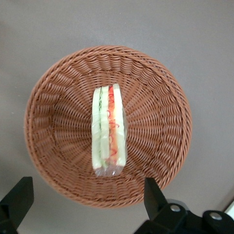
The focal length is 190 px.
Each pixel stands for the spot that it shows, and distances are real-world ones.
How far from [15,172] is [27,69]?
0.728 ft

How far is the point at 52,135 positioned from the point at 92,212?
19.8cm

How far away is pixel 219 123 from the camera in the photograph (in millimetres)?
391

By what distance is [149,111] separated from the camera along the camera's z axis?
364 mm

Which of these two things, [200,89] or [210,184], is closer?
[200,89]

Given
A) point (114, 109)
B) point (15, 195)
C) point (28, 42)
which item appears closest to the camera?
point (15, 195)

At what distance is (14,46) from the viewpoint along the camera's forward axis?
0.350 metres

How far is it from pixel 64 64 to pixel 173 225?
0.278 metres

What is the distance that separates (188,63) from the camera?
1.209ft

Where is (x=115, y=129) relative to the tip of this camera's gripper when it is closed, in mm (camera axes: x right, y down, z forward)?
(20, -35, 119)

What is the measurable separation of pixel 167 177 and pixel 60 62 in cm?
27.1

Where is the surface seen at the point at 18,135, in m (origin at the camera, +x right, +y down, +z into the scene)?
(-0.206, 0.039, 0.380)

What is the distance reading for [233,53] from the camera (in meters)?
0.369

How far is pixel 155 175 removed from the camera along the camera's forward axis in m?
0.360

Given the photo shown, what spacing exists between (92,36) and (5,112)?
0.229 m

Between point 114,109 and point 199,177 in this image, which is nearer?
point 114,109

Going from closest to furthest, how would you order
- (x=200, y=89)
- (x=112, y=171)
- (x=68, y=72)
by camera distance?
(x=112, y=171), (x=68, y=72), (x=200, y=89)

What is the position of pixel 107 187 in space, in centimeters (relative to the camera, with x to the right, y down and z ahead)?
(-1.8, 14.0, 37.6)

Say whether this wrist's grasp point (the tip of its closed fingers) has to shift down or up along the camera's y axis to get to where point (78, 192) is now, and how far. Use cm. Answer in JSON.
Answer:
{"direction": "down", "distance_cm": 9.0}

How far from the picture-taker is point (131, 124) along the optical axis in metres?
0.358

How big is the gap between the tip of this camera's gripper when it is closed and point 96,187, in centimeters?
22.9

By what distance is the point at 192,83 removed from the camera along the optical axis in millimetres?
376

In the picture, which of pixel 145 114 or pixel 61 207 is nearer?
pixel 145 114

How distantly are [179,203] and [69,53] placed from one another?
389 millimetres

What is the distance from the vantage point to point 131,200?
353 millimetres

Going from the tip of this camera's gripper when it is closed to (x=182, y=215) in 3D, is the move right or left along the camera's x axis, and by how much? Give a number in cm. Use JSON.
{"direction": "right", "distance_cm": 5.7}

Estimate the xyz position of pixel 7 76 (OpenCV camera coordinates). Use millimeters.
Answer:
(-217, -80, 359)
